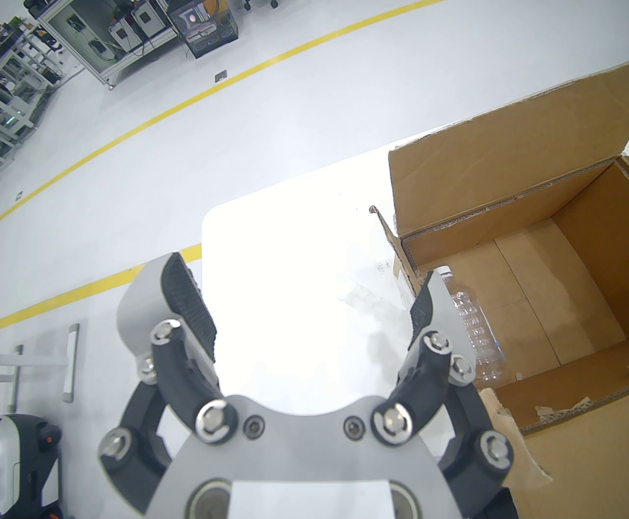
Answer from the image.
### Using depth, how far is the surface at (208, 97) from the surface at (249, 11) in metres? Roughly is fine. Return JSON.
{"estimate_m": 1.3}

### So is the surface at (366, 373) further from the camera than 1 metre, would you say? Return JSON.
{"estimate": false}

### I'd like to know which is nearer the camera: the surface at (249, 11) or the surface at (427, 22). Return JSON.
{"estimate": "surface at (427, 22)"}

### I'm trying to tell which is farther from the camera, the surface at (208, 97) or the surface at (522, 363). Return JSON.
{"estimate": "surface at (208, 97)"}

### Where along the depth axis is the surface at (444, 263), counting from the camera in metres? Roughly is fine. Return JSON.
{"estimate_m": 0.4}

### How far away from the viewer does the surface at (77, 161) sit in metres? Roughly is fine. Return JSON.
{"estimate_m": 2.1}

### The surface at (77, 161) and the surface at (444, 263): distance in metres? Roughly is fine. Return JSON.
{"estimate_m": 3.2}

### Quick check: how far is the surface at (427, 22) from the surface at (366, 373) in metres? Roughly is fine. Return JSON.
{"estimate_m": 2.3}

